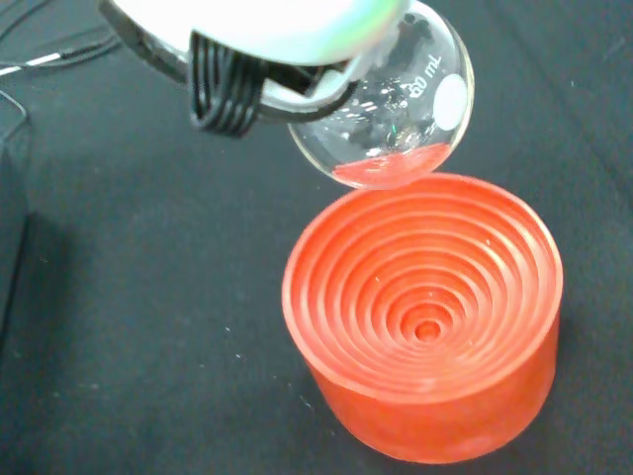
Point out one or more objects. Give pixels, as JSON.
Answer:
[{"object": "flask", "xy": [396, 119]}]

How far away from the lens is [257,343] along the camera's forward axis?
26.9 centimetres

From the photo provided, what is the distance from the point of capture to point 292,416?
24.3 cm

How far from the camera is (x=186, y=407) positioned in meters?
0.256

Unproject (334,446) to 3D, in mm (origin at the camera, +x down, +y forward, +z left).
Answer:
(80, 231, -6)

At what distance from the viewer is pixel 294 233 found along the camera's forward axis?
308 millimetres

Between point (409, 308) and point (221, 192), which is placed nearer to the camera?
point (409, 308)

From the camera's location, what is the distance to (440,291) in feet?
0.780

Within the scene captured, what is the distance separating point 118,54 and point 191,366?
11.53 inches

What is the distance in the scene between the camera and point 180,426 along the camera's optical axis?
251 millimetres

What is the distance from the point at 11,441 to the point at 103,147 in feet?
0.635

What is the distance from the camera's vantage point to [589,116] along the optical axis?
318mm

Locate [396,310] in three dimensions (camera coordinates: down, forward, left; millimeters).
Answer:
(28, 236, -30)

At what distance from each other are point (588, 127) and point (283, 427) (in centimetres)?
21.4

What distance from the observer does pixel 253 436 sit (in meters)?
0.241

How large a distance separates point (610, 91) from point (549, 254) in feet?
0.525

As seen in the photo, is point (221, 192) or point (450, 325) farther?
point (221, 192)

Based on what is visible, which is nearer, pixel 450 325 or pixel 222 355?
pixel 450 325
